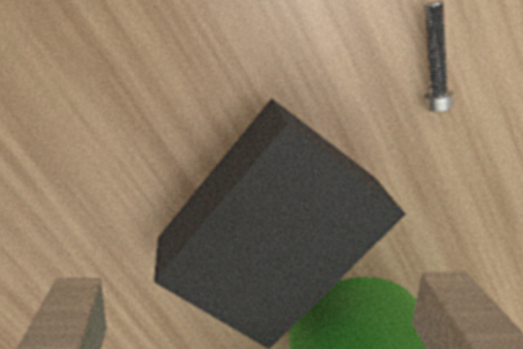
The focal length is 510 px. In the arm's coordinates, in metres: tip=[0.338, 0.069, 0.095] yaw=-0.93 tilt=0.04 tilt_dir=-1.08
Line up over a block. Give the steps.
Block: pixel (272, 228)
Spot straight below the gripper: (219, 113)
Error right in the image ≈ 0.015 m
Error up in the image ≈ -0.030 m
Image right, in the arm's axes = (cos(yaw), sin(yaw)) = (cos(-0.93), sin(-0.93)) = (0.598, -0.802)
Image up, in the arm's axes = (-sin(yaw), cos(yaw)) = (0.802, 0.598)
Move = error right × image right + error up × image up = 0.015 × (0.598, -0.802) + (-0.030) × (0.802, 0.598) = (-0.015, -0.030) m
Goal = tip + move = (0.338, 0.069) + (-0.015, -0.030) = (0.323, 0.039) m
Length of the move = √((-0.015)² + (-0.030)²) = 0.034 m
Lined up before the move (within 0.02 m)? 0.034 ≥ 0.02, so no
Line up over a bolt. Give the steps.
Bolt: pixel (437, 60)
Spot straight below the gripper: (219, 113)
Error right in the image ≈ 0.070 m
Error up in the image ≈ 0.017 m
Image right, in the arm's axes = (cos(yaw), sin(yaw)) = (cos(-0.93), sin(-0.93)) = (0.598, -0.802)
Image up, in the arm's axes = (-sin(yaw), cos(yaw)) = (0.802, 0.598)
Move = error right × image right + error up × image up = 0.070 × (0.598, -0.802) + 0.017 × (0.802, 0.598) = (0.055, -0.046) m
Goal = tip + move = (0.338, 0.069) + (0.055, -0.046) = (0.393, 0.023) m
Length of the move = √(0.055² + (-0.046)²) = 0.072 m
Lined up before the move (within 0.02 m)? 0.072 ≥ 0.02, so no
